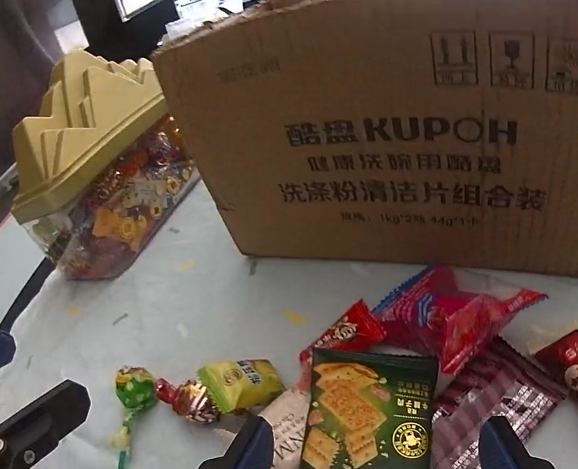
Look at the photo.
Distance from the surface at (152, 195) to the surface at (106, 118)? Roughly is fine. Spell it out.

Nine centimetres

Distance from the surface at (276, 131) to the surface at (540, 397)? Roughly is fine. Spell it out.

Seventeen centimetres

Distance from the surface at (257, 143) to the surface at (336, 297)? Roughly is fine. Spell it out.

Nine centimetres

